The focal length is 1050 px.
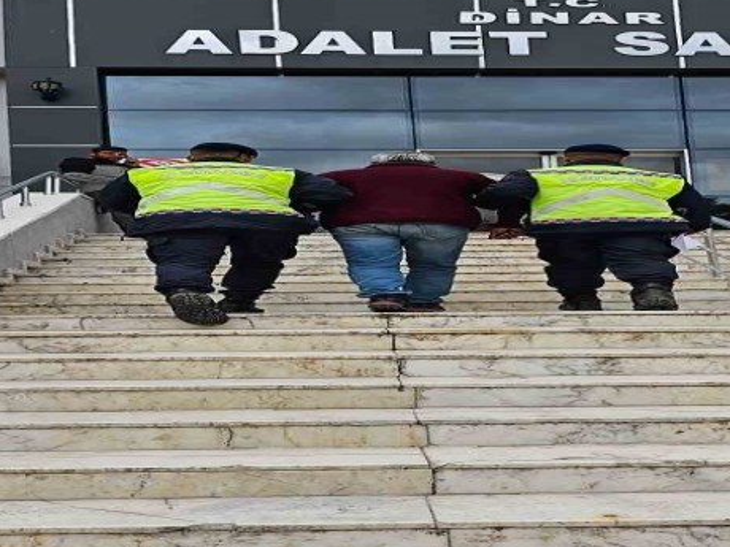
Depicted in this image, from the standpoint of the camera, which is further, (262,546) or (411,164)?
(411,164)

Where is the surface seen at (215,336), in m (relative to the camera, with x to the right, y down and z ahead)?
(-0.86, 0.37, 6.14)

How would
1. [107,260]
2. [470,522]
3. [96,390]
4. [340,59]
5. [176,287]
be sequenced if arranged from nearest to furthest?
[470,522] → [96,390] → [176,287] → [107,260] → [340,59]

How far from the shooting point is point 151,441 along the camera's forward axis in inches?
187

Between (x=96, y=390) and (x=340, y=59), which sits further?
(x=340, y=59)

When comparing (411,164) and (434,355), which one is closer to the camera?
(434,355)

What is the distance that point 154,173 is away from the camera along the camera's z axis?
6.90 m

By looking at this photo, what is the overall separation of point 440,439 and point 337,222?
2832 millimetres

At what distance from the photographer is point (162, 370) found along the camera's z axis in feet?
18.8

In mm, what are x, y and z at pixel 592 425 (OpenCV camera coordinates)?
(1042, 698, 4724)

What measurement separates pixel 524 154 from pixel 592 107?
1.38 m

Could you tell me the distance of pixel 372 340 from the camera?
6.18 metres

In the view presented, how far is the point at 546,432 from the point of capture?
4698mm

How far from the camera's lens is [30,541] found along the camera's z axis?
12.4ft

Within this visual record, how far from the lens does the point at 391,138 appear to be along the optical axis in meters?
16.3

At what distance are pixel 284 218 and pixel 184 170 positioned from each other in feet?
2.33

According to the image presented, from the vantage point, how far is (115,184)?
23.4ft

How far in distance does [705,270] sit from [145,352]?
6101 mm

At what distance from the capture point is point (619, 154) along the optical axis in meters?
7.41

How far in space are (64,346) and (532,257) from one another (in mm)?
5725

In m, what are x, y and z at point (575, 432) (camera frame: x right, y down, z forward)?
(0.96, 0.72, 4.71)

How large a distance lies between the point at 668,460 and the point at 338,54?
12.7m

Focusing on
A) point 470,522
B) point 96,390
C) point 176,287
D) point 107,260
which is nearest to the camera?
point 470,522
